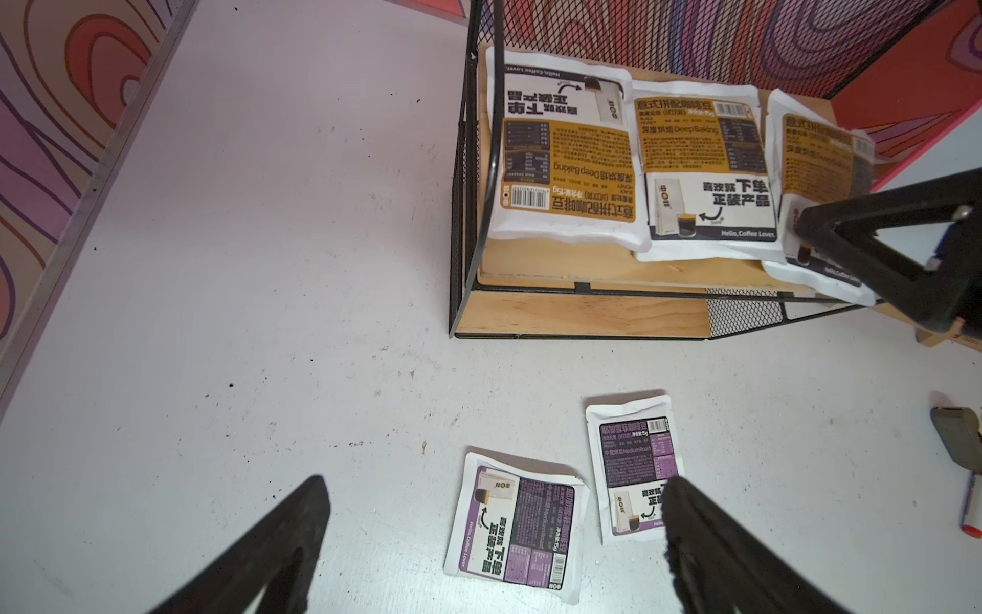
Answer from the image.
Prompt: need to line up on the bag located at (567, 193), how much each way
Reply in plain English.
Response: To aim the arm at the bag located at (567, 193), jog it 4.2cm right and 5.2cm up.

Prompt: gripper pushed 6cm where it points... still short of the bag located at (567, 193)? Write 1 for yes and 0 for no.
Response: 1

